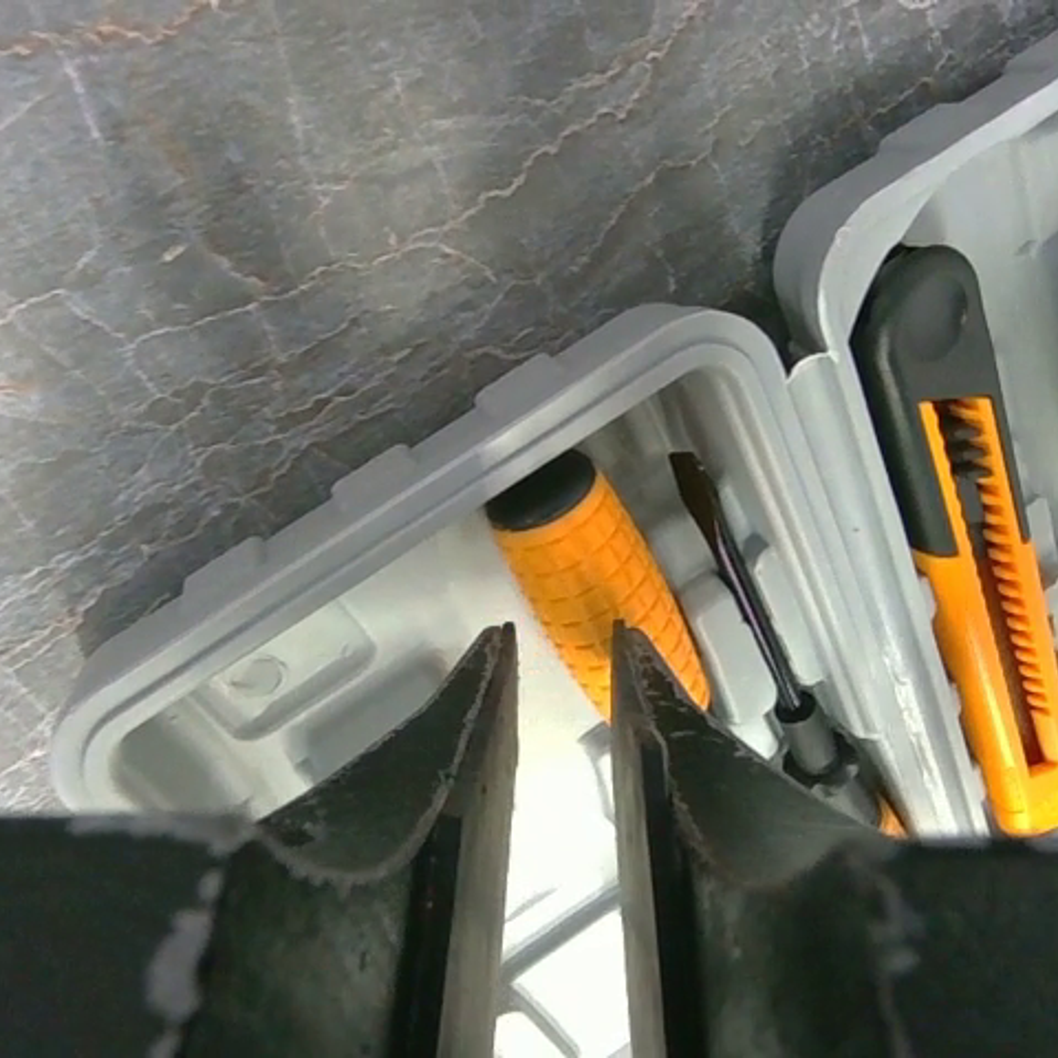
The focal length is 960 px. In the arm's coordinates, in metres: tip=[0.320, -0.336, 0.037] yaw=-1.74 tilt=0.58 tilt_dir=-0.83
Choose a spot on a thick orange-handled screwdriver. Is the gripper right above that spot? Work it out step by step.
Thick orange-handled screwdriver: at (569, 538)
Spot straight below the gripper: (549, 632)
Error right in the image ≈ 0.002 m
Error up in the image ≈ 0.019 m
Image right, in the arm's axes = (cos(yaw), sin(yaw)) = (cos(-1.74), sin(-1.74)) = (-0.168, -0.986)
Image up, in the arm's axes = (-sin(yaw), cos(yaw)) = (0.986, -0.168)
Move = error right × image right + error up × image up = 0.002 × (-0.168, -0.986) + 0.019 × (0.986, -0.168) = (0.018, -0.005) m
New position = tip + move = (0.320, -0.336) + (0.018, -0.005) = (0.338, -0.341) m
Distance to move = √(0.018² + (-0.005)²) = 0.019 m
Lined up (within 0.02 m)? 0.019 < 0.02, so yes
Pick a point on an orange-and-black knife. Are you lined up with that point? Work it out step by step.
Orange-and-black knife: at (920, 340)
Spot straight below the gripper: (549, 632)
Error right in the image ≈ 0.064 m
Error up in the image ≈ 0.043 m
Image right, in the arm's axes = (cos(yaw), sin(yaw)) = (cos(-1.74), sin(-1.74)) = (-0.168, -0.986)
Image up, in the arm's axes = (-sin(yaw), cos(yaw)) = (0.986, -0.168)
Move = error right × image right + error up × image up = 0.064 × (-0.168, -0.986) + 0.043 × (0.986, -0.168) = (0.032, -0.070) m
New position = tip + move = (0.320, -0.336) + (0.032, -0.070) = (0.352, -0.406) m
Distance to move = √(0.032² + (-0.070)²) = 0.077 m
Lined up (within 0.02 m)? 0.077 ≥ 0.02, so no
